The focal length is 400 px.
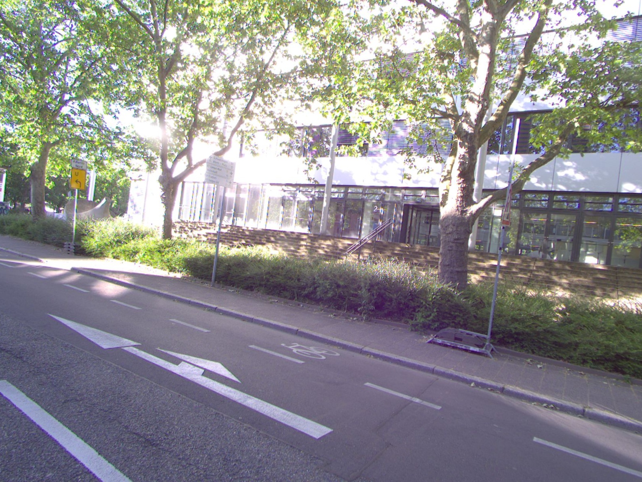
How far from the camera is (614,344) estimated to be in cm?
653

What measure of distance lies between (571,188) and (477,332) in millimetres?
13861

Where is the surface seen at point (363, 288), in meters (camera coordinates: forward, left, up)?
(9.02, -0.98, -1.06)

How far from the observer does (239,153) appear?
30.0 meters

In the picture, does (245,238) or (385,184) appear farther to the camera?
(385,184)

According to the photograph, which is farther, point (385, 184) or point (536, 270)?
point (385, 184)

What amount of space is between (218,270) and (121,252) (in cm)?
476

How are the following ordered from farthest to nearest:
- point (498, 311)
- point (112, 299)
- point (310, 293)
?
point (310, 293)
point (112, 299)
point (498, 311)

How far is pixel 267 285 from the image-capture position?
35.0ft

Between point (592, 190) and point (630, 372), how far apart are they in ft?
45.3

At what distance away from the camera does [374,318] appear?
345 inches

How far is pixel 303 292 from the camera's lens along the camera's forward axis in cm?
991

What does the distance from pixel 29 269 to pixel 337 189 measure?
21.9 meters

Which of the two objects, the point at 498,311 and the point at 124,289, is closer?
the point at 498,311

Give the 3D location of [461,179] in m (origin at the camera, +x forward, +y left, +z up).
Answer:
(8.56, -3.07, 1.28)

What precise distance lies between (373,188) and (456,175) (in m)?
16.0

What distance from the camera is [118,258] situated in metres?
14.6

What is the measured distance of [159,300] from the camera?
30.2 feet

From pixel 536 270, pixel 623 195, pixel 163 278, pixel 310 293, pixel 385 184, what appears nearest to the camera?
pixel 310 293

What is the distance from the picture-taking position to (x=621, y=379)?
6253 mm

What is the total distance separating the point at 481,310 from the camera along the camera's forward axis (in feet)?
26.8

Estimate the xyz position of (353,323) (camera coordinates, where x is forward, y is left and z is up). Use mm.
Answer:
(8483, -706, -1711)

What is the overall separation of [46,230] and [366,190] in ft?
53.0
